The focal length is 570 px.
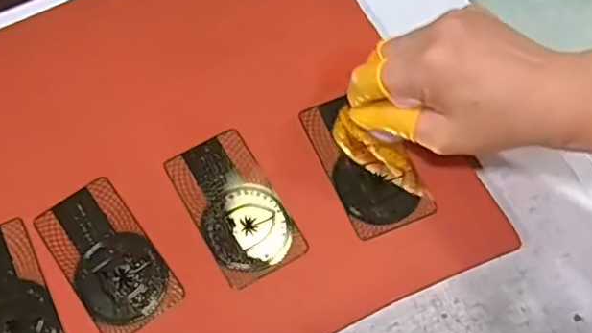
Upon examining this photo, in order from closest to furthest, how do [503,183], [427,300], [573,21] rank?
1. [427,300]
2. [503,183]
3. [573,21]

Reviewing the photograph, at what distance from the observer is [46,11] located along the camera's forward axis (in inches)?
15.29

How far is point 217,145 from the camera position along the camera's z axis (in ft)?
1.10

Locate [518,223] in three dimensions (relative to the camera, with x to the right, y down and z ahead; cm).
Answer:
(12.3, 3.3, 33.9)

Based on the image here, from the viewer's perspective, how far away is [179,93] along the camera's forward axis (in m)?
0.35

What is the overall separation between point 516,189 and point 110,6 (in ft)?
0.93

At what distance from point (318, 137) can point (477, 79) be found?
91 mm

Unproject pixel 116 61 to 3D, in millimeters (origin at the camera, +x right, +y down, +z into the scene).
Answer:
(-116, -67, 363)

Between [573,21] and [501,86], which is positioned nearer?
[501,86]

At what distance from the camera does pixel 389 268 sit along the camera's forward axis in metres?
0.32

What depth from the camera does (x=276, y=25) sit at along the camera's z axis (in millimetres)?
377

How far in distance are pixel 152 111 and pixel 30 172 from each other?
0.08m

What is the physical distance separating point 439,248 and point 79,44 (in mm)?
259

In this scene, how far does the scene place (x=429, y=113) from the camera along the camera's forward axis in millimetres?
315

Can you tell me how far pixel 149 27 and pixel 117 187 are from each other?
0.396 feet

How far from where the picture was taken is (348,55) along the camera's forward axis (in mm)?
366

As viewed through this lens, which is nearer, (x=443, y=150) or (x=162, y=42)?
(x=443, y=150)

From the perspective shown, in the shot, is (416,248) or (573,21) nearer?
(416,248)

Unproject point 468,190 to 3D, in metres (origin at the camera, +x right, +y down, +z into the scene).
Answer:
(0.096, 0.014, 0.340)

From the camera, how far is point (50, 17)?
0.39m

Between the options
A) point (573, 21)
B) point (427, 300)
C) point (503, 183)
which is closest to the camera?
point (427, 300)

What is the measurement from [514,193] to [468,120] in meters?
0.07

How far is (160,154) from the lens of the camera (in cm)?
32.8
